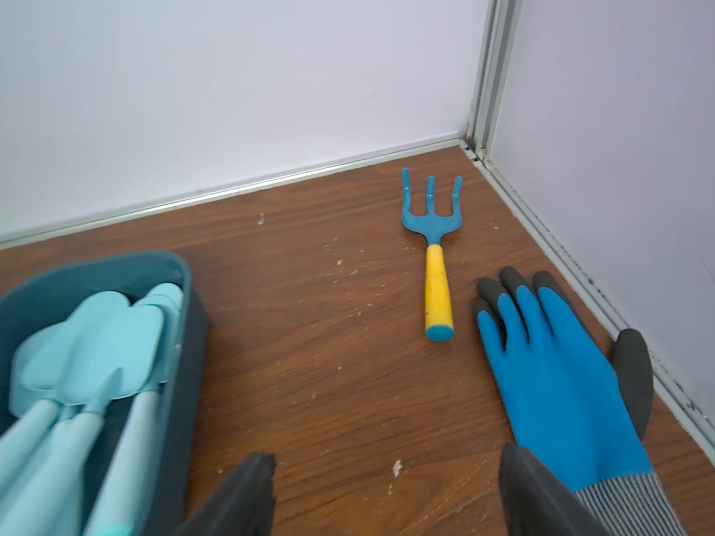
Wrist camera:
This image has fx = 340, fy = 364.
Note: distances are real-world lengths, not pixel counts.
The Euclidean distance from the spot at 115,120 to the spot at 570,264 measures 564 mm.
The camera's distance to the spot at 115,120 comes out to 427 mm.
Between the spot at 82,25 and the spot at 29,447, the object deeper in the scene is the spot at 82,25.
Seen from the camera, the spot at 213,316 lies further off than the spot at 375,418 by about 78 mm.
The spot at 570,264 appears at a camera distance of 391 mm.
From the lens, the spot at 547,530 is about 62 mm away.
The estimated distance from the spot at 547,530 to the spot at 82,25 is 512 mm.
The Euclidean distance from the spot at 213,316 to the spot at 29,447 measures 157 mm.
